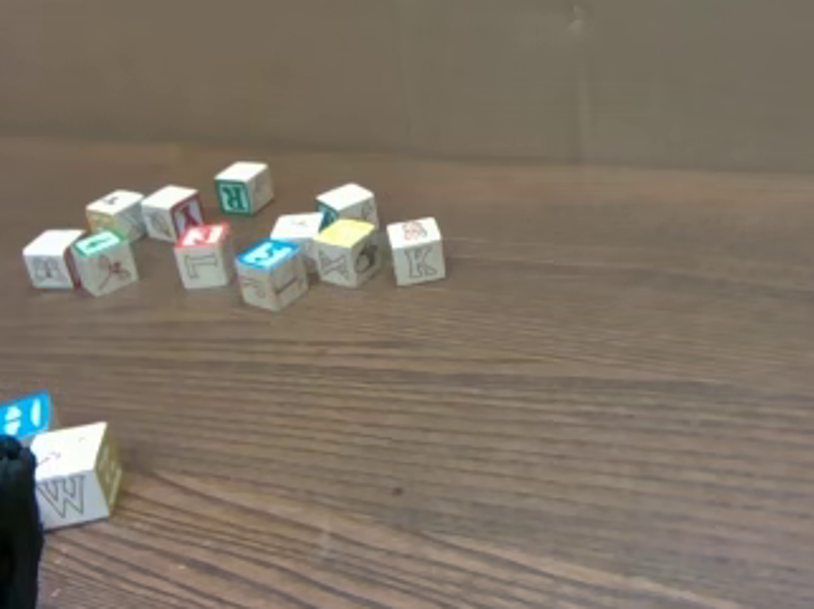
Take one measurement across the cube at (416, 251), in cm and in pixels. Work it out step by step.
True span ≈ 3.9 cm
Endpoints: (411, 220), (422, 282)
Apparent span = √((422 - 411)² + (282 - 220)²) = 63 px
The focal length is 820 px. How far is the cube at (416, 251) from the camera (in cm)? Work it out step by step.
Distance = focal length · true span / apparent span = 820 · 3.9 / 63 = 50.8 cm
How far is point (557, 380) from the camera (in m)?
0.409
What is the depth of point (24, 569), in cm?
9.2
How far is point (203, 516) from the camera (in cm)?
34.9
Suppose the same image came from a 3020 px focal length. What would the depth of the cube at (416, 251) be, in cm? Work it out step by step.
Distance = focal length · true span / apparent span = 3020 · 3.9 / 63 = 187.0 cm
